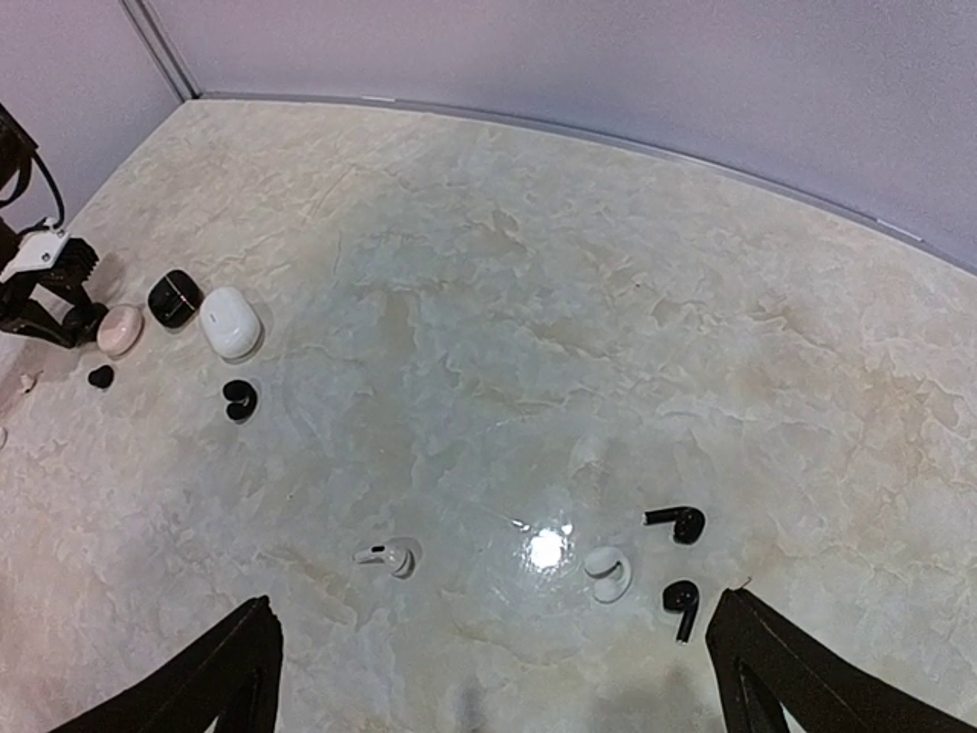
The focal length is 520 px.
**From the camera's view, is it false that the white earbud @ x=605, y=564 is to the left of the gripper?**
yes

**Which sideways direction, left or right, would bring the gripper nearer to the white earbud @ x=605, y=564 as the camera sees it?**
right

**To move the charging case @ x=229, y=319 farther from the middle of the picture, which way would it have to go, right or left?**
left

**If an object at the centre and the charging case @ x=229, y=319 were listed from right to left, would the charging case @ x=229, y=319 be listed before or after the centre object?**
after

